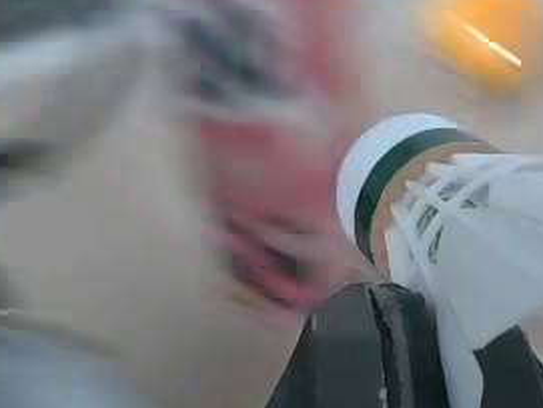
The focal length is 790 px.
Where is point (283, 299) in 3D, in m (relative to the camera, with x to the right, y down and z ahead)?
(0.005, 0.039, 0.320)

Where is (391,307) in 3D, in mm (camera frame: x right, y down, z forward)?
(12, 11, 80)

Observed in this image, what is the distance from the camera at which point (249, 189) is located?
0.978 ft

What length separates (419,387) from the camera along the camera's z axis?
67mm

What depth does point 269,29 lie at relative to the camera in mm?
274

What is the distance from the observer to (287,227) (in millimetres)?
305

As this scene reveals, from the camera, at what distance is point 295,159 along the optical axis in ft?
0.968

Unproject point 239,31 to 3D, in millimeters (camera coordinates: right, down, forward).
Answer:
(-10, -59, 272)

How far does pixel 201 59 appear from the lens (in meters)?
0.279

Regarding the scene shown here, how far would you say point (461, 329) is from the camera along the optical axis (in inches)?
2.83

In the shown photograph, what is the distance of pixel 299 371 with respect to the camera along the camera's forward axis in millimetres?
72

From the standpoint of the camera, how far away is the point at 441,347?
0.239 ft
